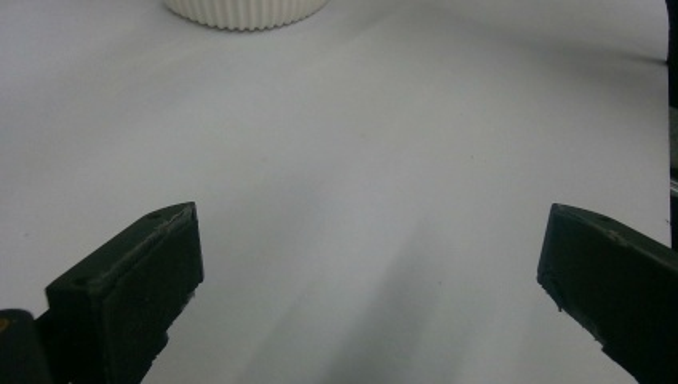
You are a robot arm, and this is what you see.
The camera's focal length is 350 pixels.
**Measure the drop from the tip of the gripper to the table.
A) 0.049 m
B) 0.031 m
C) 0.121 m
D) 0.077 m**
A)

